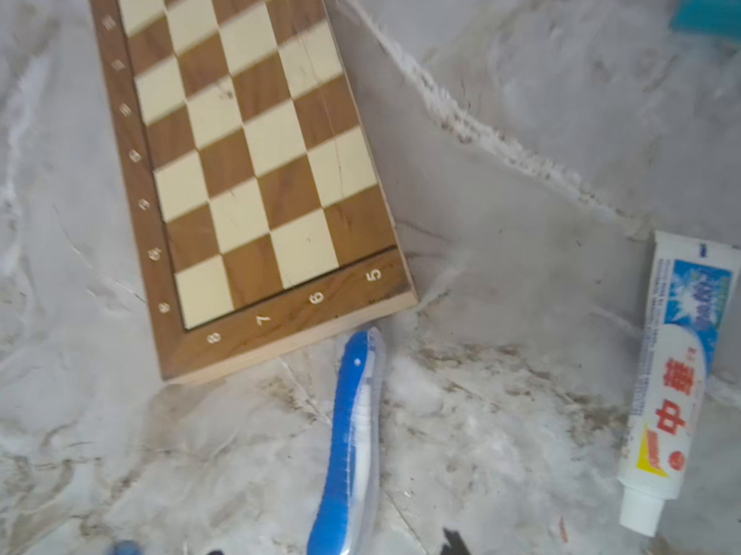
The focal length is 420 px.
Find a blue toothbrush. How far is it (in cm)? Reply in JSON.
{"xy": [347, 456], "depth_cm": 18.2}
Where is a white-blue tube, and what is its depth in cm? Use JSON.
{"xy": [677, 378], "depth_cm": 14.8}
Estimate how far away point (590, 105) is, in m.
0.178
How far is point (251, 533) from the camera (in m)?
0.206
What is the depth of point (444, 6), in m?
0.201
